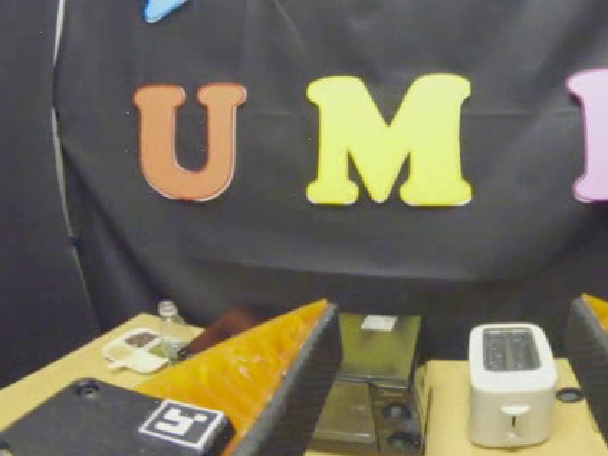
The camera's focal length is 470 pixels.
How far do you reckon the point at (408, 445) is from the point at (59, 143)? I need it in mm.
1230 millimeters

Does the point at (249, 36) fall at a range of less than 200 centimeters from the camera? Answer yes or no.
Yes

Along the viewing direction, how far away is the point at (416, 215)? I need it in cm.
93.2 centimeters

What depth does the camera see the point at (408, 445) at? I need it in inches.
23.1 inches

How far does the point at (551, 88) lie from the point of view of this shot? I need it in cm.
77.3 centimeters

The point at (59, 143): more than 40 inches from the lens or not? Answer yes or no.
Yes

